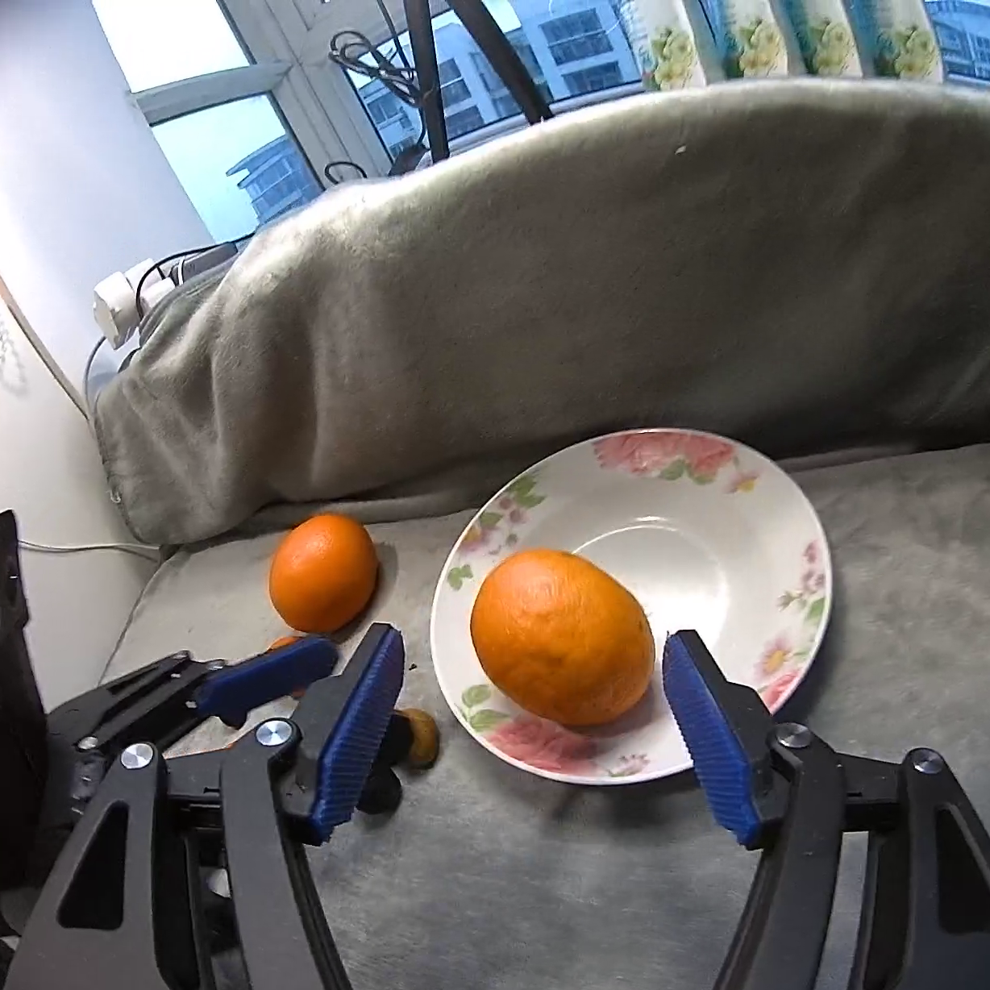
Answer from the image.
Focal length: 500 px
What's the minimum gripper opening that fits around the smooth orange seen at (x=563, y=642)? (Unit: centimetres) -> 6.9 centimetres
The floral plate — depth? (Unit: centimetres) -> 23.1 centimetres
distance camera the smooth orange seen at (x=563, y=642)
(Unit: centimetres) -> 15.1 centimetres
